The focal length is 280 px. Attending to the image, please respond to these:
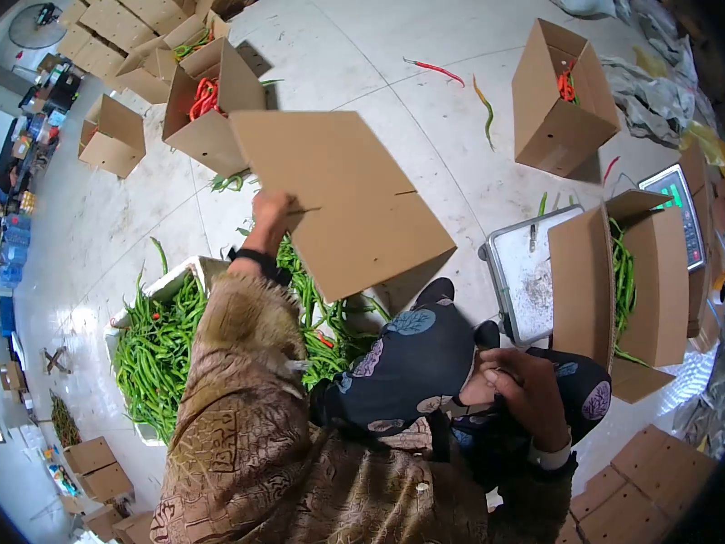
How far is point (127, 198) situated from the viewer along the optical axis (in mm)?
992

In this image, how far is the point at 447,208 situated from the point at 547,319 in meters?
0.408

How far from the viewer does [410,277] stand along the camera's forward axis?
745 millimetres

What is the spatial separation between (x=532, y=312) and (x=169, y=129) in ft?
3.559

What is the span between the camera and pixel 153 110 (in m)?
0.999

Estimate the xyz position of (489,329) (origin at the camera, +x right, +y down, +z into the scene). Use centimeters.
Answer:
(33.3, 15.4, 67.0)

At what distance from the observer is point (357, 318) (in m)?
0.747

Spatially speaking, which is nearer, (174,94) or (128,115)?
(174,94)

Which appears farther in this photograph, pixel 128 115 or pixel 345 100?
pixel 128 115

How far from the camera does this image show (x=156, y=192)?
93.8 centimetres

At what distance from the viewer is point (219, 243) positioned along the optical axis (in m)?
0.846

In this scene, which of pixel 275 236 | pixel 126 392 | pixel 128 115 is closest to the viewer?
pixel 275 236

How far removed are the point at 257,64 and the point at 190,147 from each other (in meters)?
0.617

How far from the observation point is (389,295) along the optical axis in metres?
0.746

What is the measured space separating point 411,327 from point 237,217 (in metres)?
0.763

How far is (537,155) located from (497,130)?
0.179 meters

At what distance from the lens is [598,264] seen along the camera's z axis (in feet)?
1.302

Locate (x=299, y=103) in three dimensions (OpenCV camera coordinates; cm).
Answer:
(-21.5, -59.3, 83.6)

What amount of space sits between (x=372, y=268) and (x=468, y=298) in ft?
1.134

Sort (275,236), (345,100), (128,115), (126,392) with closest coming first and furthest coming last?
(275,236) < (126,392) < (345,100) < (128,115)

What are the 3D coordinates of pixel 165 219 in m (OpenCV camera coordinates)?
(-0.790, -0.202, 0.903)

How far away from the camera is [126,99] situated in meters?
1.081

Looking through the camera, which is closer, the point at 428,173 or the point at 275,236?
the point at 275,236
